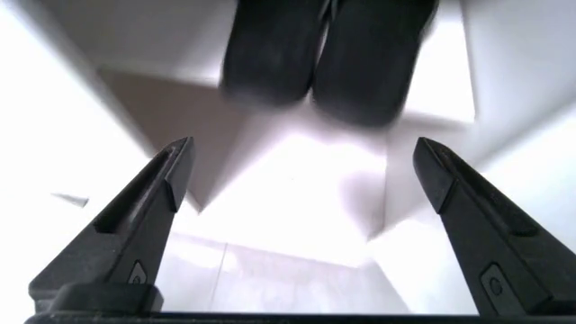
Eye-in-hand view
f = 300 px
Please tell me the depth of the point at (559,269) as seen from the camera. Use a full sentence. -> From the viewpoint of this photo, the point at (559,269) is 6.5 cm away.
Which is the closer of the two, the point at (113,272) or the point at (220,34)? Use a full sentence. -> Of the point at (113,272) and the point at (220,34), the lower depth value goes to the point at (113,272).
Find the distance between the point at (513,271) and the camera. Use a full sentence. -> Looking through the camera, the point at (513,271) is about 7.0 cm away.
What depth does the camera see the point at (462,243) at? Use a full sentence. -> The z-distance from the camera to the point at (462,243) is 9.3 cm.
